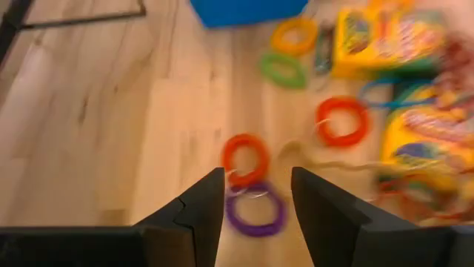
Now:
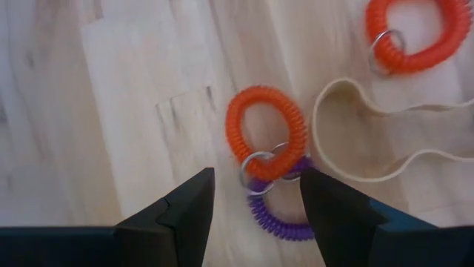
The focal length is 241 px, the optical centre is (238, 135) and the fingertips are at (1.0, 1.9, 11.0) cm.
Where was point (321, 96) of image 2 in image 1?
[282, 146]
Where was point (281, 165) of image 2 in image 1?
[251, 180]
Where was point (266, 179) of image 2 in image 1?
[240, 187]
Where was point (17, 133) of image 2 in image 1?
[86, 129]
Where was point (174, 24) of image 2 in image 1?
[209, 91]
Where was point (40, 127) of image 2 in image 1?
[103, 128]
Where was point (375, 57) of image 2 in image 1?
[317, 133]
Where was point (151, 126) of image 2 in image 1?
[175, 144]
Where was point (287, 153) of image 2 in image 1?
[256, 174]
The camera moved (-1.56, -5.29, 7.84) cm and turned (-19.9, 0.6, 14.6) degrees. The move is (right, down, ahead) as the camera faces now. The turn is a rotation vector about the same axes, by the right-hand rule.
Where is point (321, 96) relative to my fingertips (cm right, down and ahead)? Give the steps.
In image 1: (282, 146)
Lens distortion: small
Without the rotation = (282, 146) rotated by (19.9, -0.6, -14.6) degrees = (272, 49)
Shift in x = 272 - 321 = -49 px
Pixels from centre = 272 - 238 = 34 px
Depth = (focal length * move right - pixels from centre * move ahead) / shift = (241 * (-1.56) - 34 * 7.84) / (-49) = (-375.96 - 266.56) / (-49) = -642.52 / (-49) = 13.1 cm
Right of the camera = (x - centre x) * depth / focal length = (321 - 238) * 13.1 / 241 = 4.5 cm
Down from the camera = (y - centre y) * depth / focal length = (96 - 135) * 13.1 / 241 = -2.1 cm
Offset = (right, down, depth) - fingertips = (4.5, -2.1, 13.1) - (1.0, 1.9, 11.0) = (3.5, -4.0, 2.1) cm
Between the fingers? no
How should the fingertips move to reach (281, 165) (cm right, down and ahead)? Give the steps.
In image 1: (251, 180)
Lens distortion: small
Without the rotation = (251, 180) rotated by (19.9, -0.6, -14.6) degrees = (249, 92)
Shift in y = 92 - 165 = -73 px
Pixels from centre = 92 - 135 = -43 px
Depth = (focal length * move down - pixels from centre * move ahead) / shift = (241 * (-5.29) - (-43) * 7.84) / (-73) = (-1274.89 - (-337.12)) / (-73) = -937.77 / (-73) = 12.8 cm
Right of the camera = (x - centre x) * depth / focal length = (281 - 238) * 12.8 / 241 = 2.3 cm
Down from the camera = (y - centre y) * depth / focal length = (165 - 135) * 12.8 / 241 = 1.6 cm
Offset = (right, down, depth) - fingertips = (2.3, 1.6, 12.8) - (1.0, 1.9, 11.0) = (1.3, -0.3, 1.8) cm
Between the fingers? no
